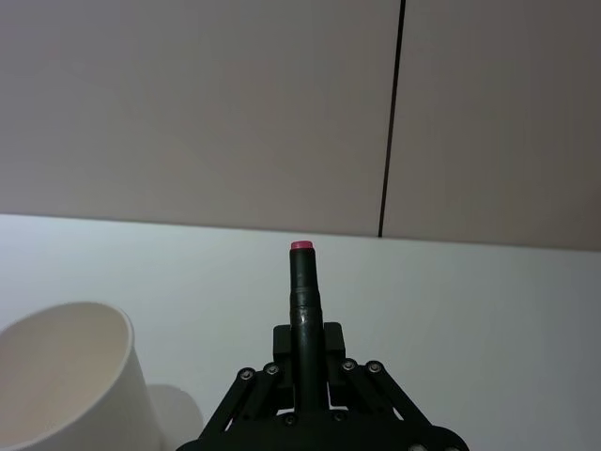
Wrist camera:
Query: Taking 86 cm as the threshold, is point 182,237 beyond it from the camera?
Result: no
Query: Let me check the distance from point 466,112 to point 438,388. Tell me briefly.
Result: The vector from point 466,112 to point 438,388 has a length of 25.9 cm.
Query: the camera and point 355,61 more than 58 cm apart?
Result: no
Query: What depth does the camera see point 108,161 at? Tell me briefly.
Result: Measured from the camera, point 108,161 is 47.5 cm away.
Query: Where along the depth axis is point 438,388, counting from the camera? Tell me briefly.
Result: The depth of point 438,388 is 30.3 cm.
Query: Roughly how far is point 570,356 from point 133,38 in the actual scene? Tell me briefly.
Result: Measured point to point, point 570,356 and point 133,38 are 50.8 cm apart.
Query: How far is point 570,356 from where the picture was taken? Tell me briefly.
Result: Point 570,356 sits 31.7 cm from the camera.
